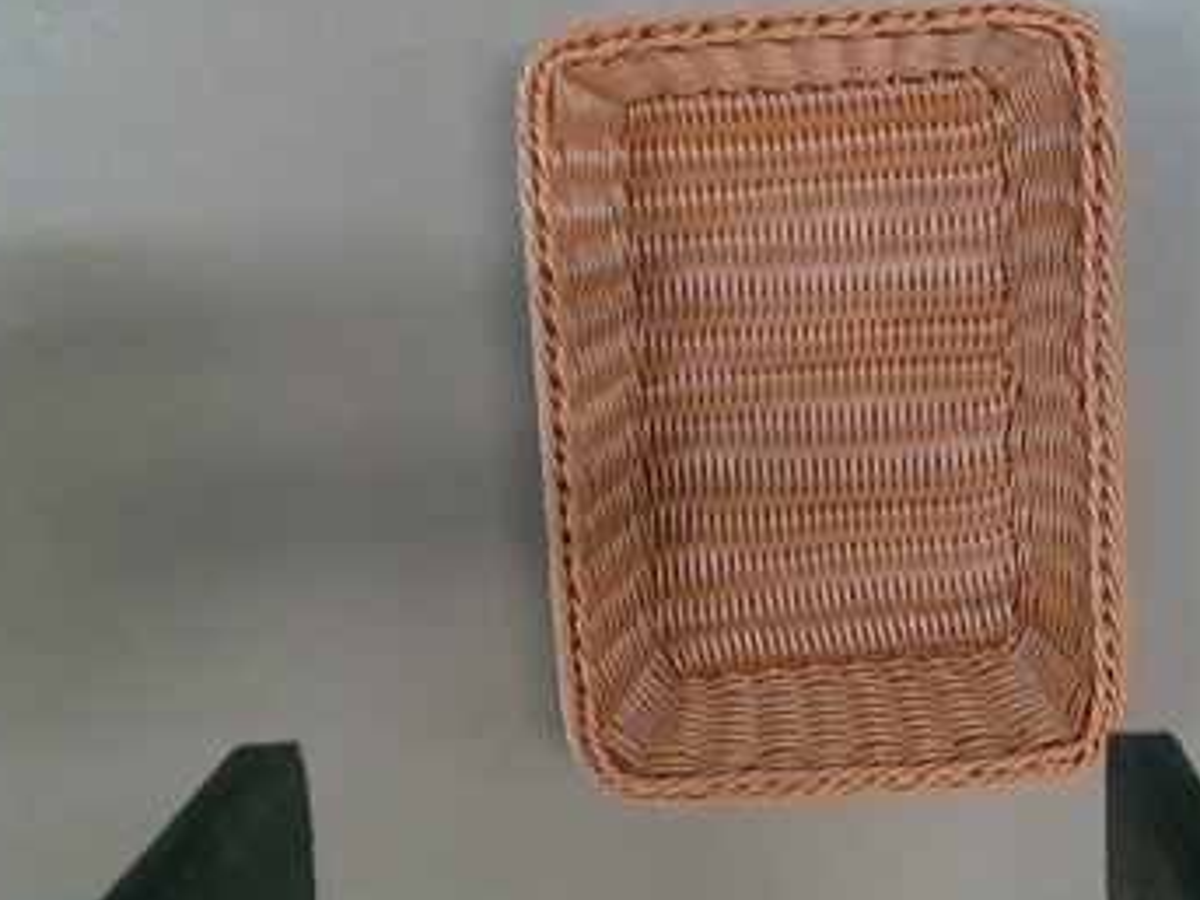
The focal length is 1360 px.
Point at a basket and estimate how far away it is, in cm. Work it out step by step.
Position in the image: (827, 225)
Endpoints: (810, 8), (851, 788)
Apparent span = √((851 - 810)² + (788 - 8)²) = 781 px
Real span ≈ 33.2 cm
Distance from the camera = focal length × real span / apparent span = 1360 × 33.2 / 781 = 57.8 cm
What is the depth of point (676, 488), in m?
0.628
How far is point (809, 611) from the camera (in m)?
0.634
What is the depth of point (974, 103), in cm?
59.8
